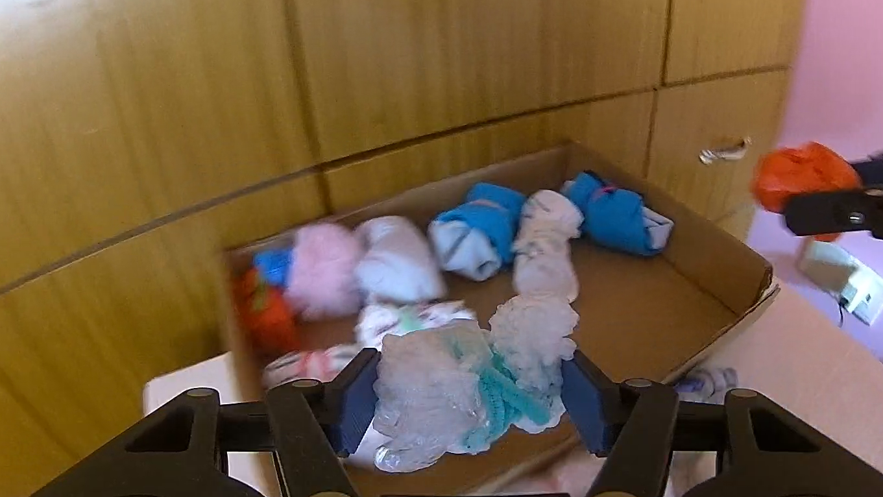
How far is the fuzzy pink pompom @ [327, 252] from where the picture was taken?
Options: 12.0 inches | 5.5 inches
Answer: 12.0 inches
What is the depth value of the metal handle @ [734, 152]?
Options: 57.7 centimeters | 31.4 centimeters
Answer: 57.7 centimeters
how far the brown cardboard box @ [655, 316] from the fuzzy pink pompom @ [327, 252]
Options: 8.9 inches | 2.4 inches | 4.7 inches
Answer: 8.9 inches
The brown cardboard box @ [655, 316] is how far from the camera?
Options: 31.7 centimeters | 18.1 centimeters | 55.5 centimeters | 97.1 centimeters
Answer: 31.7 centimeters
